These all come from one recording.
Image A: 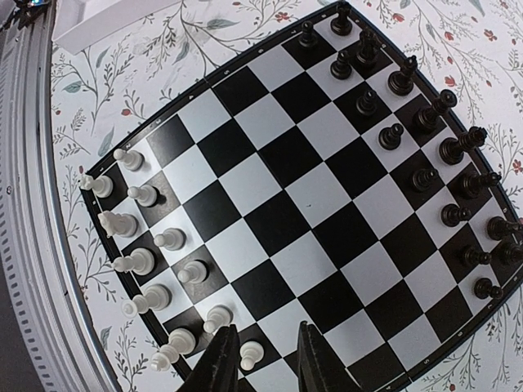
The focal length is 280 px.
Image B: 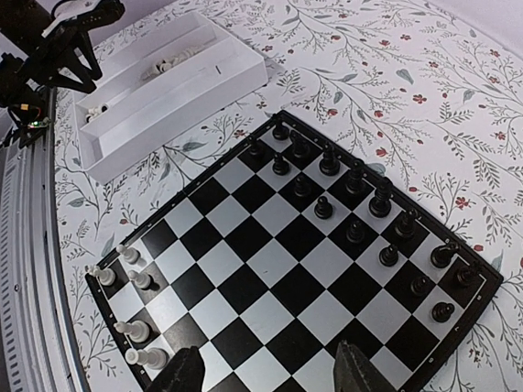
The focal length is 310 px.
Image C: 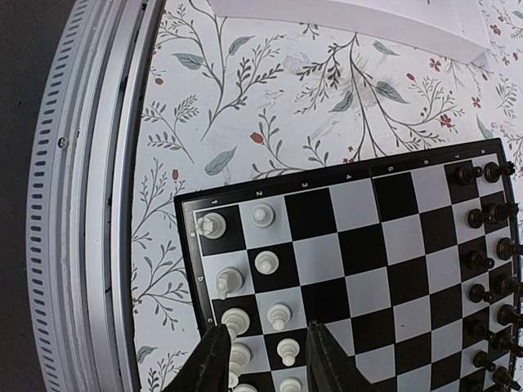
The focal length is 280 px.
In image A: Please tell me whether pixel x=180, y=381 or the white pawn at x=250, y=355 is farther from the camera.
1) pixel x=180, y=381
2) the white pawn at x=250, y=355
1
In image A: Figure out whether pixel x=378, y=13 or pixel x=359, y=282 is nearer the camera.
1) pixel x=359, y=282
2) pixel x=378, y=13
1
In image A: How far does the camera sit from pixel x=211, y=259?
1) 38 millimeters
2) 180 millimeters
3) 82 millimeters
2
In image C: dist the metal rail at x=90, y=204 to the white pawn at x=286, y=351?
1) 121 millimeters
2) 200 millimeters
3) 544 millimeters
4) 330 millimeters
2
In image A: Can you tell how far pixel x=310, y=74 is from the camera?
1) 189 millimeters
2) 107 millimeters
1
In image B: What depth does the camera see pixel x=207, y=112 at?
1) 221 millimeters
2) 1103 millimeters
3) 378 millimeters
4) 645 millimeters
3
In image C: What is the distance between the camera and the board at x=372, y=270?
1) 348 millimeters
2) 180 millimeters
2
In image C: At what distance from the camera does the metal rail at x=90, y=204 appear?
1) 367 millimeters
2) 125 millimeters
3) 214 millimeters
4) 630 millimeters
3
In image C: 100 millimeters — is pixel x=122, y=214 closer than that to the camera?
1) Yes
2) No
2
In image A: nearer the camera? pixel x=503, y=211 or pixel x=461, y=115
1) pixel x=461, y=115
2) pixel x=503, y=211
2
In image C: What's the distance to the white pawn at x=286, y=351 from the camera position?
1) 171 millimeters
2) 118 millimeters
1
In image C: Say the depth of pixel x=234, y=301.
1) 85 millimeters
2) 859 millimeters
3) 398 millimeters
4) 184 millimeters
4
